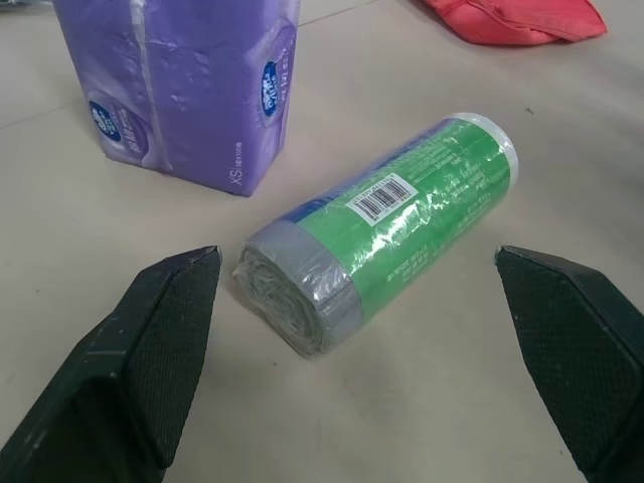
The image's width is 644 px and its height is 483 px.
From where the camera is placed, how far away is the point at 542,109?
29.1cm

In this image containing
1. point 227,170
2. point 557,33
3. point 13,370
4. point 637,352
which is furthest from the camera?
point 557,33

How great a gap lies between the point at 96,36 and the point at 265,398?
15.1 cm

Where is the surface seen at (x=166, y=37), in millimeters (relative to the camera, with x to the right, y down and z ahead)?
(-59, -78, 148)

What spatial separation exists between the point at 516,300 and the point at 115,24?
0.542ft

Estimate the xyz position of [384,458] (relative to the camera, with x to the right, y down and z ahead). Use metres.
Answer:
(0.020, 0.069, 0.125)

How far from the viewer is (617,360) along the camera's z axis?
0.061m

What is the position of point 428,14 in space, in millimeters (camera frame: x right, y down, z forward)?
(103, -223, 382)

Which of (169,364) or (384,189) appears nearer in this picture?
(169,364)

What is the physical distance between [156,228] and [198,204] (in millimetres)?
23

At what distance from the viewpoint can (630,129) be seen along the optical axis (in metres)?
0.286

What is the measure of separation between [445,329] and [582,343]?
91mm

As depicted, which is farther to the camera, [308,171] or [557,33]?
[557,33]

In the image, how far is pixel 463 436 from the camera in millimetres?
131

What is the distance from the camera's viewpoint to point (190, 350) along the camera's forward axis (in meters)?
0.079

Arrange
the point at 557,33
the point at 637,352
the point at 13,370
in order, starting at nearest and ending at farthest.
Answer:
the point at 637,352 < the point at 13,370 < the point at 557,33

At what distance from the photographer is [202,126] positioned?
17.3cm

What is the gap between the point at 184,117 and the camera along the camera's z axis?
17.1cm

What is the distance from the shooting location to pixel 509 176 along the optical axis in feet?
0.615

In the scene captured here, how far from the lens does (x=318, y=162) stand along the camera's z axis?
21.5 centimetres

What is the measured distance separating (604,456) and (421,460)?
0.073 m

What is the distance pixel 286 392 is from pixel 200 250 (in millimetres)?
69

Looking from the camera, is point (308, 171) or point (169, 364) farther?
point (308, 171)
